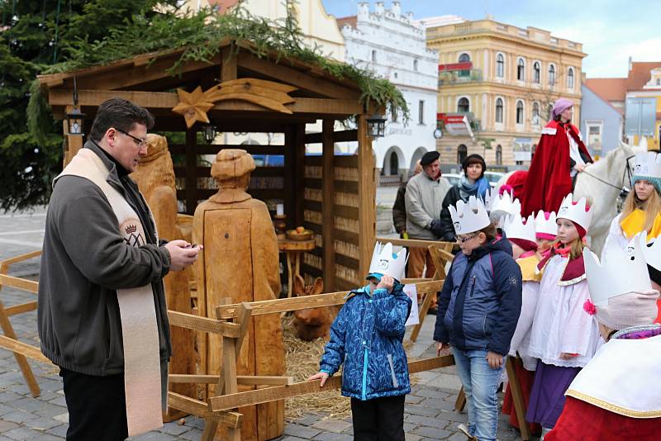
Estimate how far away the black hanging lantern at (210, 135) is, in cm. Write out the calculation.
Opposite edges: (209, 124), (211, 144)
Real size ≈ 27.1 cm
Apparent size = √((211 - 209)² + (144 - 124)²) = 20 px
Focal length ≈ 680 px
Distance = focal length × real size / apparent size = 680 × 27.1 / 20 = 921.4 cm
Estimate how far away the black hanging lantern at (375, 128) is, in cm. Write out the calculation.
Opposite edges: (376, 115), (376, 137)
Real size ≈ 24.9 cm
Apparent size = 137 - 115 = 22 px
Distance = focal length × real size / apparent size = 680 × 24.9 / 22 = 769.6 cm
